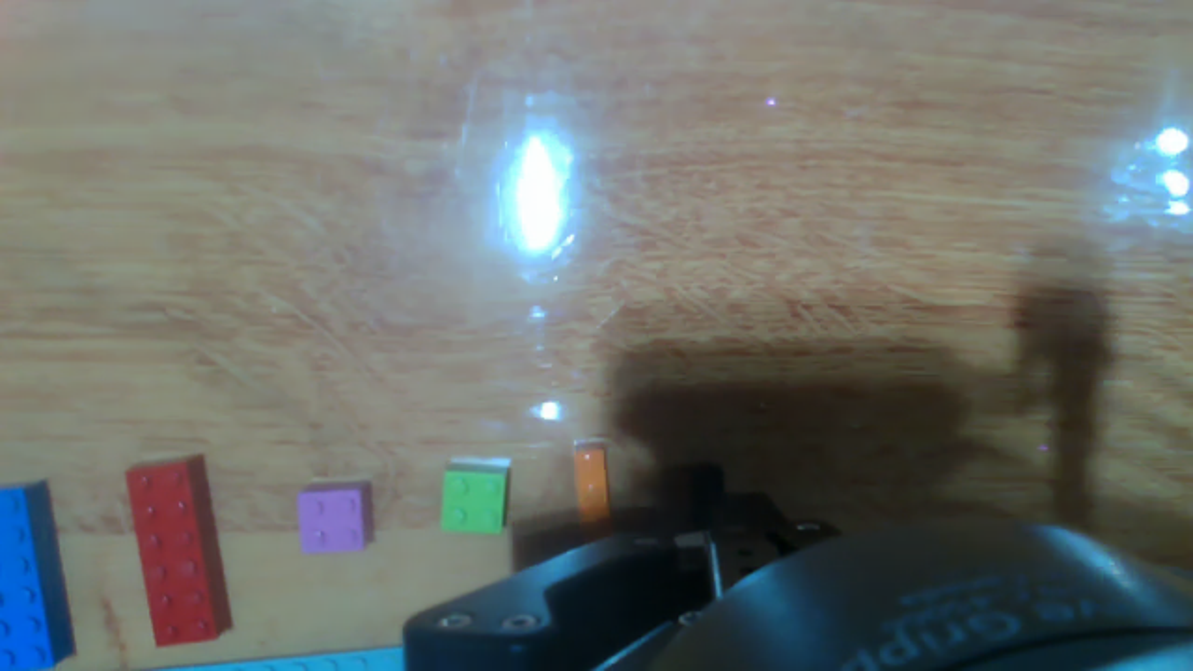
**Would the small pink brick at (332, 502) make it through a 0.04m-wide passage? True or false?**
true

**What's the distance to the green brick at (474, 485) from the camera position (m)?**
It's about 0.22m away.

